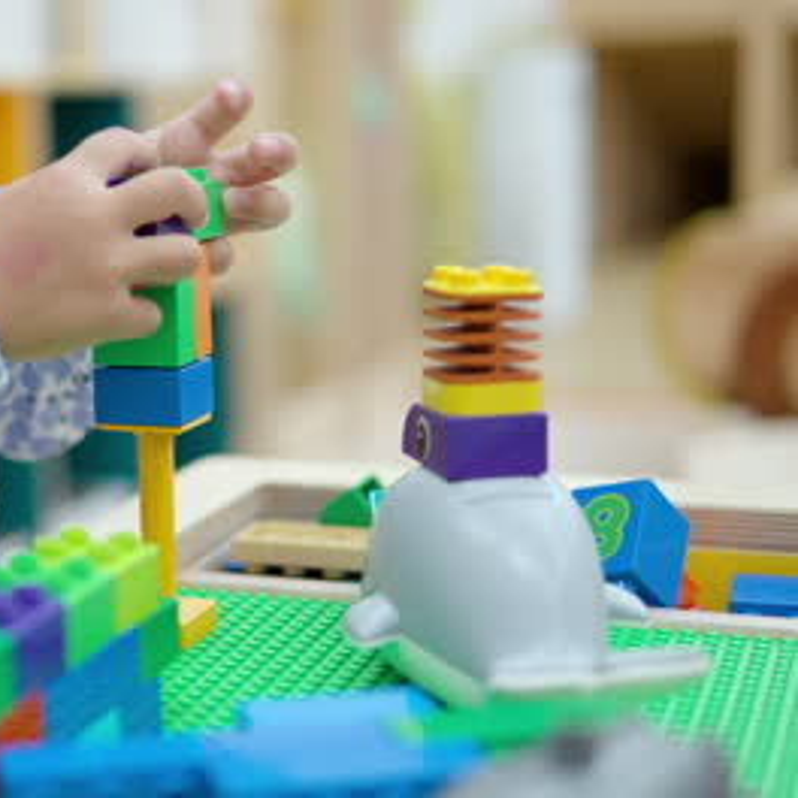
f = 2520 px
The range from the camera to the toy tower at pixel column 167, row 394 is 83.5 cm.
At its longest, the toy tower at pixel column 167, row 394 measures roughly 15.7 cm.
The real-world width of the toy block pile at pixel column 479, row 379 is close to 3.6 cm.
